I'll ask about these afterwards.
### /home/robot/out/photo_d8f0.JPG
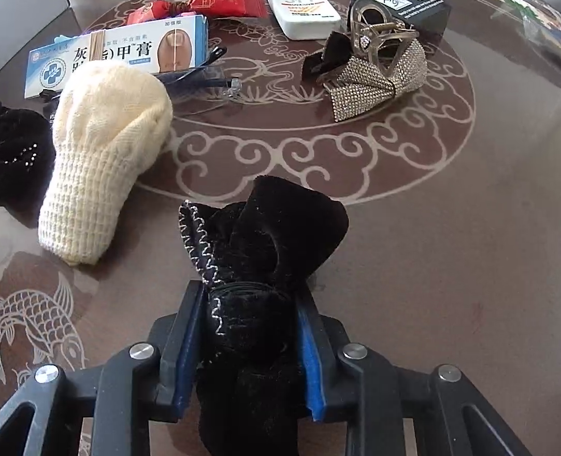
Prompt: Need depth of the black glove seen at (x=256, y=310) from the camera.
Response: 9.1 cm

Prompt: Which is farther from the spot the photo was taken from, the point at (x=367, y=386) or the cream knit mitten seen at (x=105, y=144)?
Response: the cream knit mitten seen at (x=105, y=144)

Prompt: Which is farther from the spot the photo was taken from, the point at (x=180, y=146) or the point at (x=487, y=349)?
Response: the point at (x=180, y=146)

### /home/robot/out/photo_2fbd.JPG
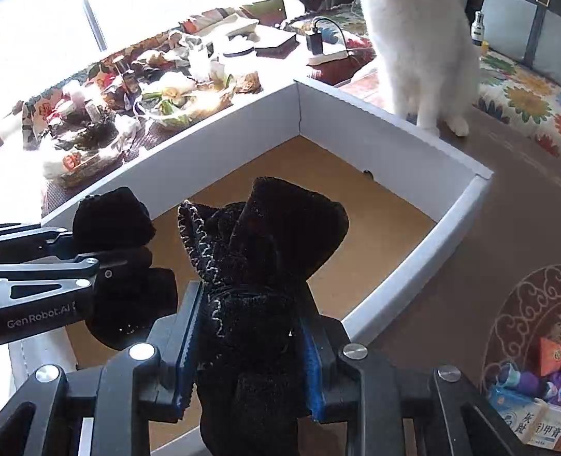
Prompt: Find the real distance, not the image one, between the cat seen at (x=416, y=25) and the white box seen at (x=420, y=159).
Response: 16.4 cm

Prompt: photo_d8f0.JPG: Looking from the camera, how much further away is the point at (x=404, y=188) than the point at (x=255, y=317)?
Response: 7.4 cm

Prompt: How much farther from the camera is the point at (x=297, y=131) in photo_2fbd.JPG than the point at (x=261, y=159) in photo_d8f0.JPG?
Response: 32.7 cm

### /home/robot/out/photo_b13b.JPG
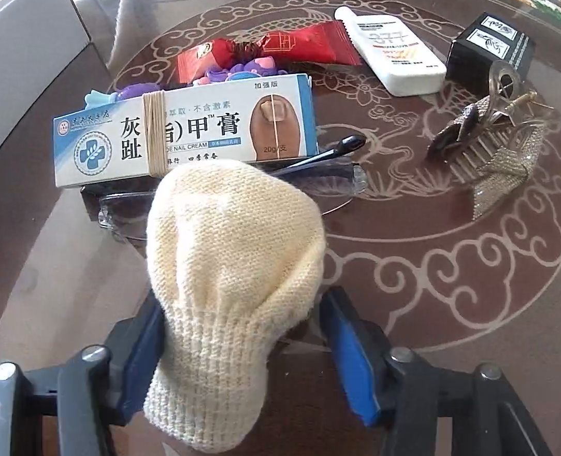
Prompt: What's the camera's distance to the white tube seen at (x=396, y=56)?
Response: 18.3 cm

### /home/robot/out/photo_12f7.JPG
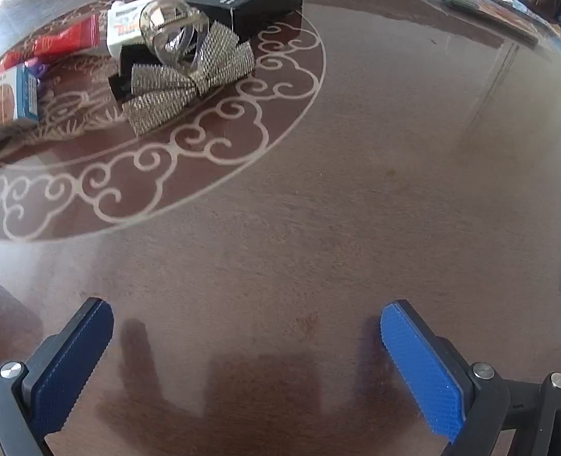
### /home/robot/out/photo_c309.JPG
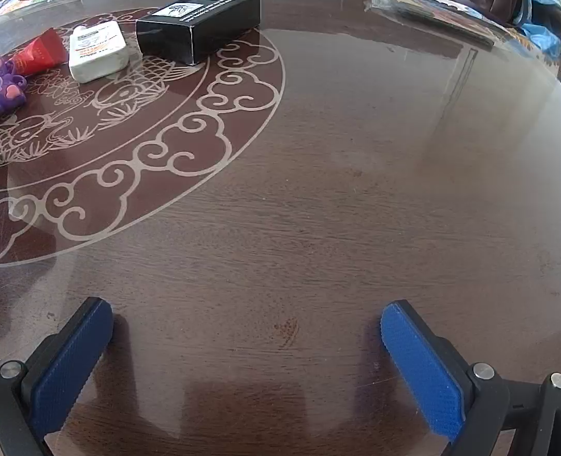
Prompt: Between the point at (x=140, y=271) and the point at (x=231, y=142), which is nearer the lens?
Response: the point at (x=140, y=271)

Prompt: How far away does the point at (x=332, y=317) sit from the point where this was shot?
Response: 11.8 cm

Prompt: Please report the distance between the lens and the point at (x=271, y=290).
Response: 12.2 cm

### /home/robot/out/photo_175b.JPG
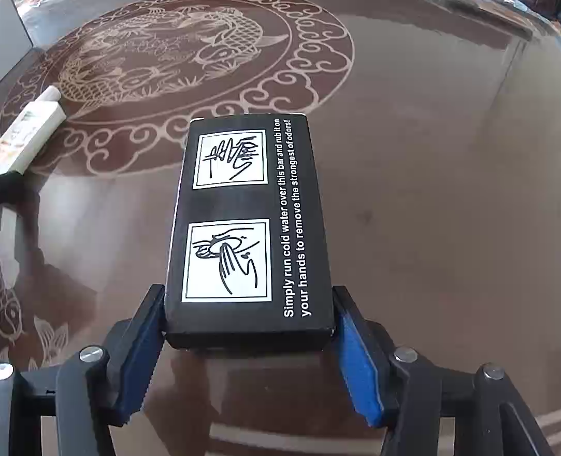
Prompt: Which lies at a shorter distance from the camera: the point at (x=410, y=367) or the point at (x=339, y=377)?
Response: the point at (x=410, y=367)

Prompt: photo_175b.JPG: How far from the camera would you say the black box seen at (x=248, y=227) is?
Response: 11.1 cm

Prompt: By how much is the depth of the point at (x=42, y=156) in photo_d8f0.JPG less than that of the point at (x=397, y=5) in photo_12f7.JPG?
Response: 12.4 cm

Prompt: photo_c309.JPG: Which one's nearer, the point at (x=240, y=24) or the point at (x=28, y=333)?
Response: the point at (x=28, y=333)

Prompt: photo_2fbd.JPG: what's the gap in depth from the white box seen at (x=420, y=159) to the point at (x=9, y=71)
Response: 147.0 cm

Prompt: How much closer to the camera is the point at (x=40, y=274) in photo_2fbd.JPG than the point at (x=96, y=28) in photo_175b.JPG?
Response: 16.0 cm

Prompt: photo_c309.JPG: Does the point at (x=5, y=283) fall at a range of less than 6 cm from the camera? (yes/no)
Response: no

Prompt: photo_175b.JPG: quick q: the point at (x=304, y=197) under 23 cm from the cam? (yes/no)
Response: yes

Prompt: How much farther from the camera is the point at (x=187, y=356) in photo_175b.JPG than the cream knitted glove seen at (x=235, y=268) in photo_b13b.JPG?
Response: 3.2 cm

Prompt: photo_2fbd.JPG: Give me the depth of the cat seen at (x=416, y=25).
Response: 29.8 cm

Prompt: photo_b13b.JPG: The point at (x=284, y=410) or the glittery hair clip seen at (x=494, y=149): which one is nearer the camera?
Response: the point at (x=284, y=410)

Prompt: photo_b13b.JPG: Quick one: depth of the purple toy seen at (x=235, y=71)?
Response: 17.4 cm

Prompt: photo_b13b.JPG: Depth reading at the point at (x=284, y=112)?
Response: 13.9 cm

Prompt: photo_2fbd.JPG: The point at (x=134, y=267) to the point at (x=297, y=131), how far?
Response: 38.2 cm

